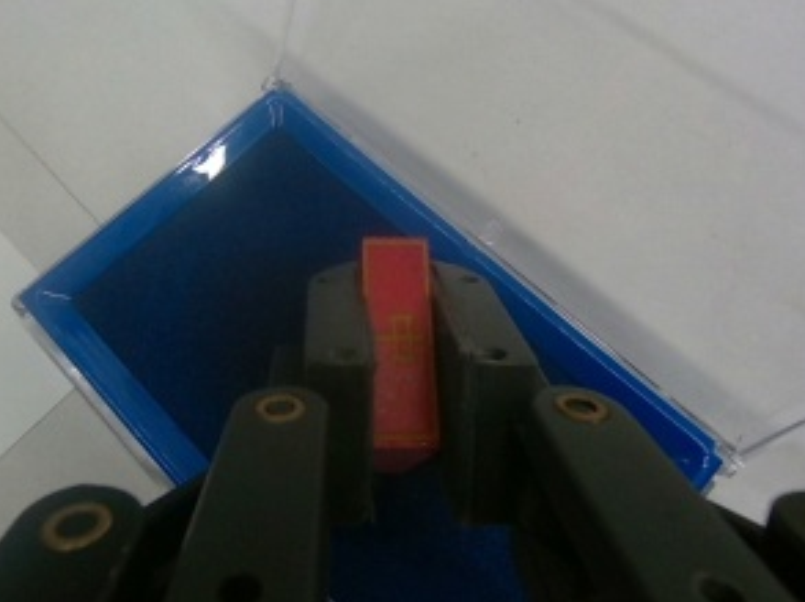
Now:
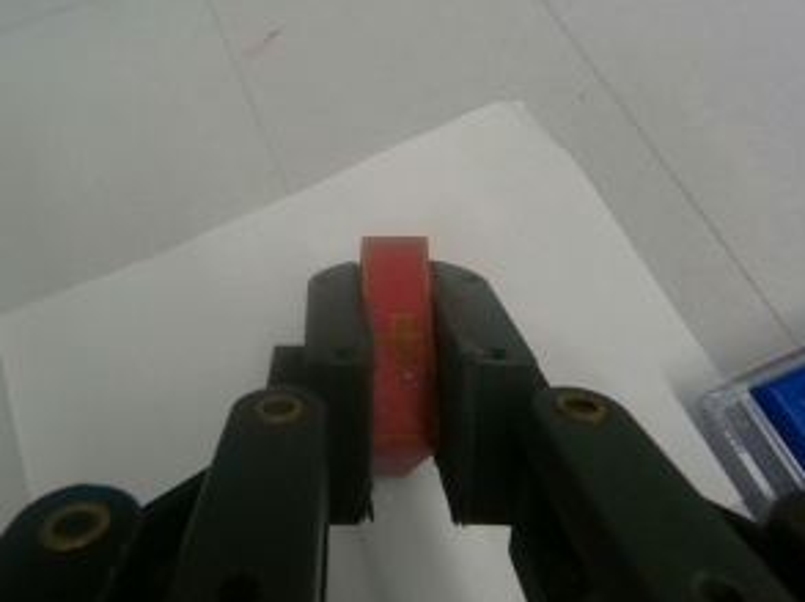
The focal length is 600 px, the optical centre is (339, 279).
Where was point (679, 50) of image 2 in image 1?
[30, 29]
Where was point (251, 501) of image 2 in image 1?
on the gripper
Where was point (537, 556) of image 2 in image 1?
on the gripper
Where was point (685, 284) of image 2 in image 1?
[33, 230]
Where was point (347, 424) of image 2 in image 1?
on the gripper
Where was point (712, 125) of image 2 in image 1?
[57, 85]
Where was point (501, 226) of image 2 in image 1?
out of view
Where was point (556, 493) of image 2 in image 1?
on the gripper
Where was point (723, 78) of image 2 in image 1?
[66, 42]
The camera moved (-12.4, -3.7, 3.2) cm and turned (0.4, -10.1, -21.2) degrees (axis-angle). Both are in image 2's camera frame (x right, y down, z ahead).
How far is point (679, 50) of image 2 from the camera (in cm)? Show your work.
Same point in image 1: (30, 29)
Lens distortion: small
Corrected for the turn = (30, 29) rotated by (-0.4, 10.1, 21.2) degrees = (253, -23)
Parallax in x = 253 - 679 = -426 px
Pixels from centre = 253 - 339 = -86 px
Depth = (focal length * move right - pixels from centre * move ahead) / parallax = (600 * (-12.4) - (-86) * 3.2) / (-426) = (-7440 - (-275.2)) / (-426) = -7164.8 / (-426) = 16.8 cm
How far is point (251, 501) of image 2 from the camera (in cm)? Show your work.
Same point in image 1: it moves with the camera, so can't triangulate
Depth by eye ≈ 5.6 cm
